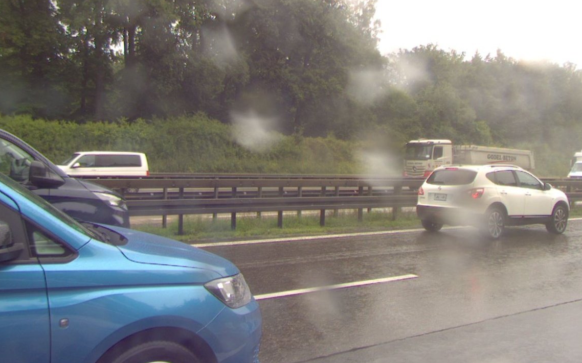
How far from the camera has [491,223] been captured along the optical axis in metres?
11.4

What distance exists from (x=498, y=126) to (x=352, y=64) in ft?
114

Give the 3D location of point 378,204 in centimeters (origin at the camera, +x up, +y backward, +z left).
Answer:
(-63, -1485, -249)

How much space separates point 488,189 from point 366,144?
151 feet

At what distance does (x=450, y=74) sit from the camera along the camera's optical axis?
81023 mm

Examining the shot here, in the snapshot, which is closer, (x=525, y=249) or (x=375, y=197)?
(x=525, y=249)

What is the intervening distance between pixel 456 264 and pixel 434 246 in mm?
572

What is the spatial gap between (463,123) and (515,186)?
2605 inches

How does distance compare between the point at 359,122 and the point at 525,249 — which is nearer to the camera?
the point at 525,249

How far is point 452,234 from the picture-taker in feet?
36.8

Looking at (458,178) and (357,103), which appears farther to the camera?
(357,103)

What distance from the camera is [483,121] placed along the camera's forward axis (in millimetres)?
79474

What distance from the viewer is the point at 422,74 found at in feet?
265

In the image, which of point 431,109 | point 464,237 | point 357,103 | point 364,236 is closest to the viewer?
point 464,237

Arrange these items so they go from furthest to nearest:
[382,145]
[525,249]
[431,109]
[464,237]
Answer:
[431,109], [382,145], [525,249], [464,237]

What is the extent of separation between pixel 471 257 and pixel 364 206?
4765 millimetres

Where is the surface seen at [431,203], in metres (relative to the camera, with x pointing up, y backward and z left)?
(-0.47, -11.66, -3.12)

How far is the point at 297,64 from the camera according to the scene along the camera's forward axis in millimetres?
57059

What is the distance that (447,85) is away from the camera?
73744mm

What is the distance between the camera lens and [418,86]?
78.9 metres

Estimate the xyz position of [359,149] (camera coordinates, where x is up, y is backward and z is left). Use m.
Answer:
(3.39, -55.67, -7.36)

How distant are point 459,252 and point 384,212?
12.6 ft

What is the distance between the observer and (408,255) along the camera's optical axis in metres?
11.9
